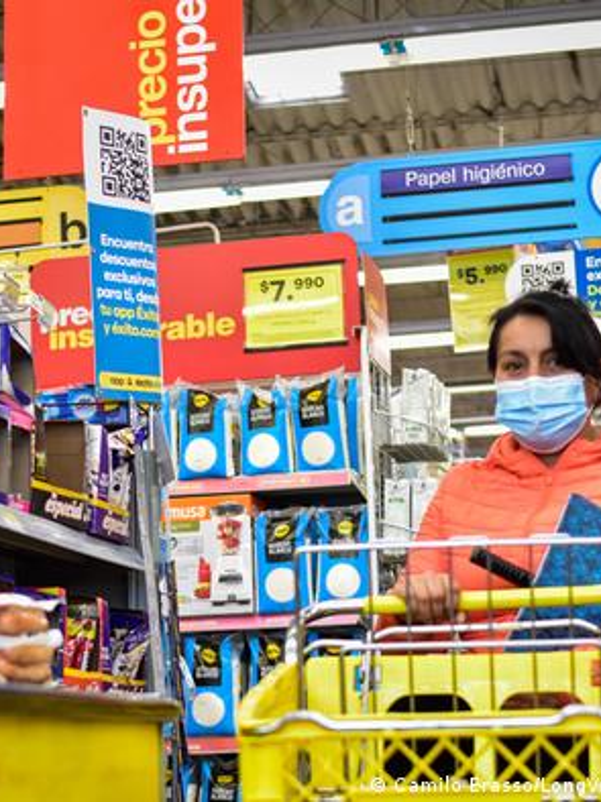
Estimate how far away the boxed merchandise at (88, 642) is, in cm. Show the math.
Opposite edges: (86, 597), (84, 688)
Actual span ≈ 26.8 cm
Span in the image = √((86 - 84)² + (688 - 597)²) = 91 px
Focal length ≈ 1770 px
Distance from the camera = focal length × actual span / span in the image = 1770 × 26.8 / 91 = 521.3 cm
